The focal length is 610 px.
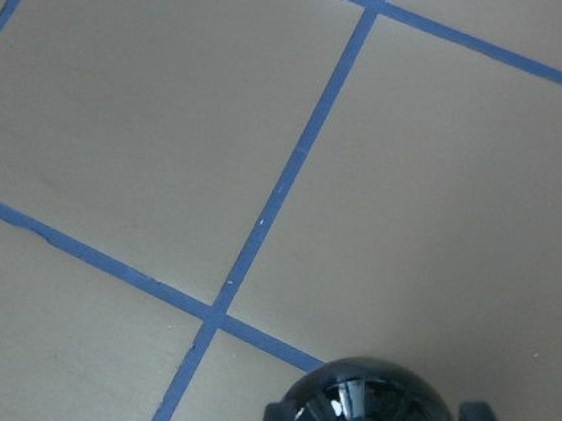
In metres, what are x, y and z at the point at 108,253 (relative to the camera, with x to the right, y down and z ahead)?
(-0.112, 0.028, 0.408)

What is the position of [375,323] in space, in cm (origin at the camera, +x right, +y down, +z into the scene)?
(5.8, 7.0, 37.4)

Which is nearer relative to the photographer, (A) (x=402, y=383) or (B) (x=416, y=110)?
(A) (x=402, y=383)

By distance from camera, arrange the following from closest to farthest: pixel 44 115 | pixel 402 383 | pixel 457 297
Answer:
pixel 402 383 → pixel 457 297 → pixel 44 115

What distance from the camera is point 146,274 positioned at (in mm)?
401

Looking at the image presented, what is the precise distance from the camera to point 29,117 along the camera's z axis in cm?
44.0

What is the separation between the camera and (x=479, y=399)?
0.354 metres

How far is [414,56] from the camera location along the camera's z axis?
0.413 meters

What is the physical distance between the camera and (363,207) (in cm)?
39.3

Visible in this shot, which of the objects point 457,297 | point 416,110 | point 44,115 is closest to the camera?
point 457,297

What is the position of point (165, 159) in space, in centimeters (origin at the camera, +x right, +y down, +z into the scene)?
(-7.7, -3.4, 41.9)

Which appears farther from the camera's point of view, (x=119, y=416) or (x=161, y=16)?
(x=161, y=16)

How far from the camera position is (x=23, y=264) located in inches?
16.29

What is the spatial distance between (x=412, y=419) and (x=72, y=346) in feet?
0.886

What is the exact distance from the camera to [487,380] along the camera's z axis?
0.356m

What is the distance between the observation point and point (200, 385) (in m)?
0.379

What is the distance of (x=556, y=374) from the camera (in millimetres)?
352

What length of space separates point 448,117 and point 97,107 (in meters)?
0.240

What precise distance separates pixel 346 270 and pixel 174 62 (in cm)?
18.9

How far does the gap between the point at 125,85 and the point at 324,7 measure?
0.488 ft

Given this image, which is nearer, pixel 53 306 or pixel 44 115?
pixel 53 306

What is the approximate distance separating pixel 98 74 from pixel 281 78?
129 mm
